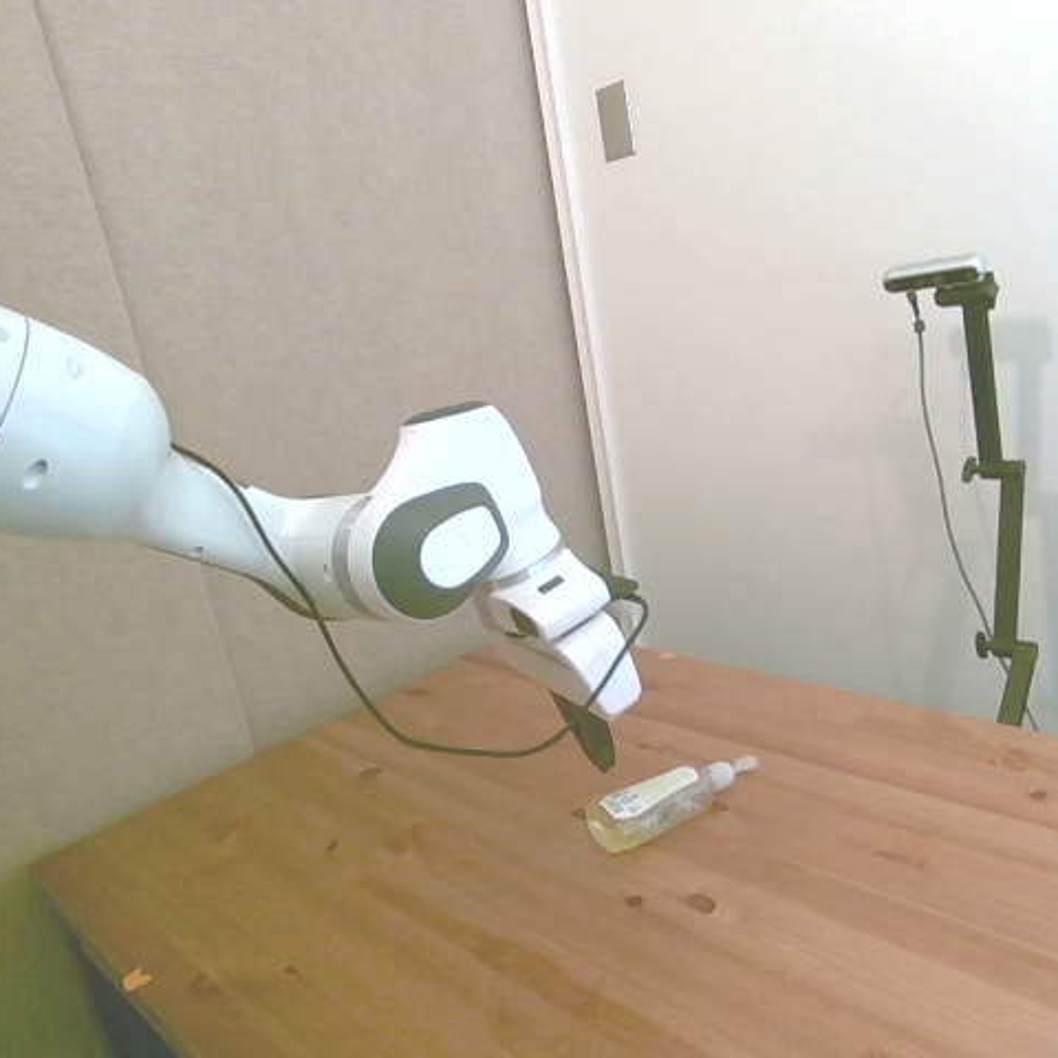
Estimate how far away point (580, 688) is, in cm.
68.2
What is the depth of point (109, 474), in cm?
44.4
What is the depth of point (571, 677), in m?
0.686
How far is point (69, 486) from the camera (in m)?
0.432
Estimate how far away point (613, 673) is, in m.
0.662
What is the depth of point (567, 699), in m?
0.749
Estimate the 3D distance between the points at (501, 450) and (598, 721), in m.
0.257
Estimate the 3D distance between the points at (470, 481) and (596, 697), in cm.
18.6
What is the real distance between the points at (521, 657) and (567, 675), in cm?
9.3
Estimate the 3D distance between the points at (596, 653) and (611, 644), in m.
0.014
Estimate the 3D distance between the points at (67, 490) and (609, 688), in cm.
37.0
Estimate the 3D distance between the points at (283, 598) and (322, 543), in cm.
7.8
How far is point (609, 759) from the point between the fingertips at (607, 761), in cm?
1.0
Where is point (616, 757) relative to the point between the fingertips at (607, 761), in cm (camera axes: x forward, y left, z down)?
-0.4, -0.8, -0.5
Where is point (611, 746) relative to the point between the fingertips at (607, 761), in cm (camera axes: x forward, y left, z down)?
-1.2, -0.5, -1.7
